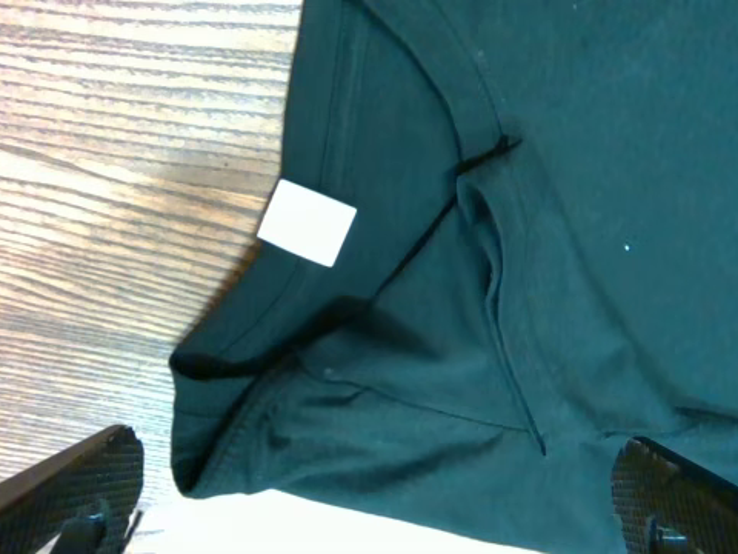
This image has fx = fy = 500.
Question: To back away from the black fabric near (592, 290), should the gripper move toward the right or left side of the image?
1. right
2. left
Answer: 2

Question: Which vertical edge of the frame is the closest one to the black fabric near (592, 290), left or right?
1. right
2. left
Answer: 1

